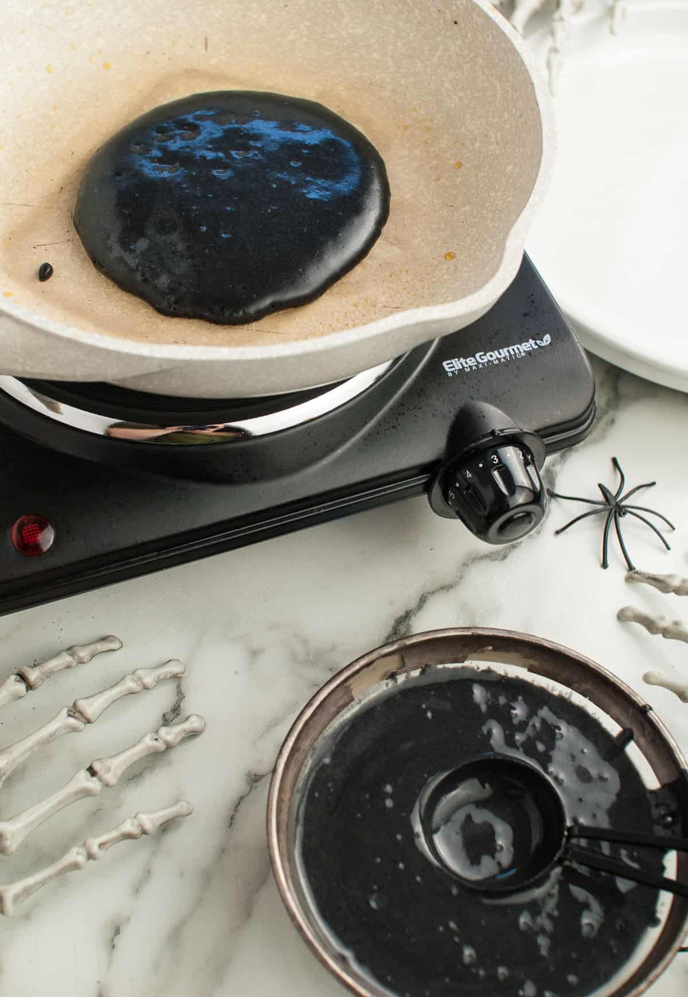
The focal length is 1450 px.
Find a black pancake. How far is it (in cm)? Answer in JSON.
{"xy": [233, 205], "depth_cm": 47.1}
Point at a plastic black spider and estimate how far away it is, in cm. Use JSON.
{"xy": [615, 513], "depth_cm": 54.1}
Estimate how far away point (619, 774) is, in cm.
46.1
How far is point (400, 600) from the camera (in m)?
0.527
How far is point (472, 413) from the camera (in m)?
0.498
